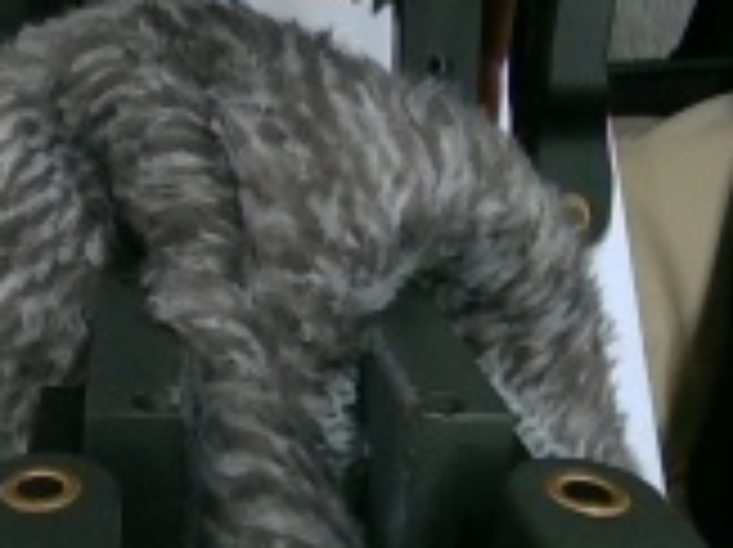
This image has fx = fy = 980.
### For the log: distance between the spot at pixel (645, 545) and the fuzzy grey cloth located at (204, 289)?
37 mm

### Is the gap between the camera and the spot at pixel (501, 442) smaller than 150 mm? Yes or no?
Yes

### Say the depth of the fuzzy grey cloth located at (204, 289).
81 mm

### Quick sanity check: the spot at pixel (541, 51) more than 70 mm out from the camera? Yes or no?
Yes

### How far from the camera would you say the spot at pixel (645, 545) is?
69 mm

